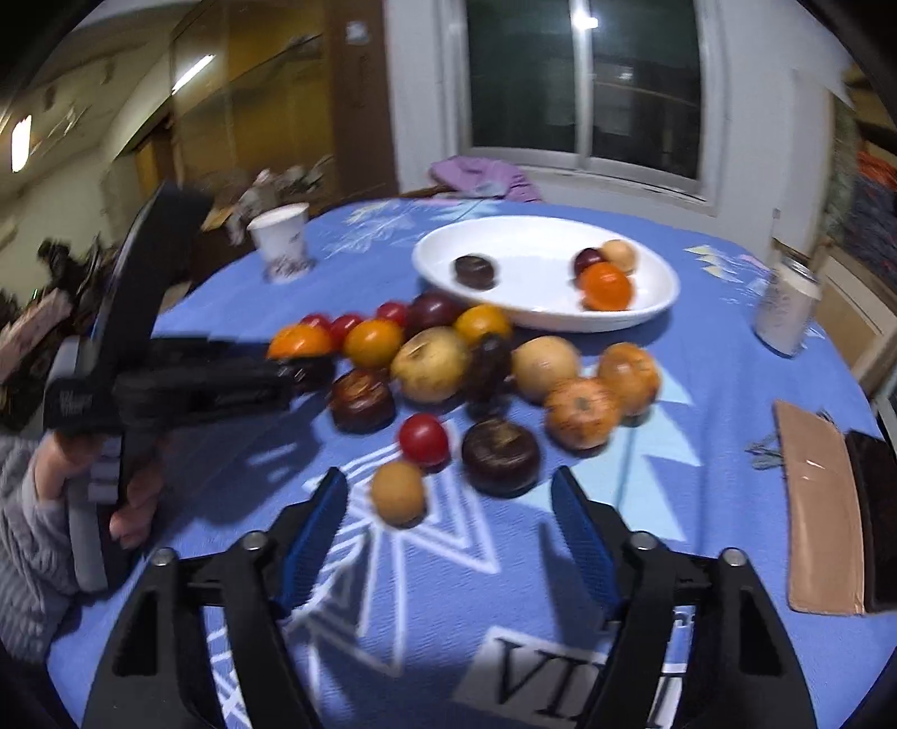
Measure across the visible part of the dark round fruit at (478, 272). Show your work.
Actual size ≈ 3.5 cm
Endpoints: (454, 272), (495, 272)
Size in pixels = 495 - 454 = 41 px
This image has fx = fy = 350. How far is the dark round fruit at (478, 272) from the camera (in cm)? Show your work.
Depth = focal length × actual size / size in pixels = 350 × 3.5 / 41 = 29.9 cm
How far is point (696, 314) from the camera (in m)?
0.28
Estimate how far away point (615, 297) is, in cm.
24.1
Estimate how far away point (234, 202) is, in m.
1.35
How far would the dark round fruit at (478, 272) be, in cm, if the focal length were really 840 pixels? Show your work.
Depth = focal length × actual size / size in pixels = 840 × 3.5 / 41 = 71.7 cm
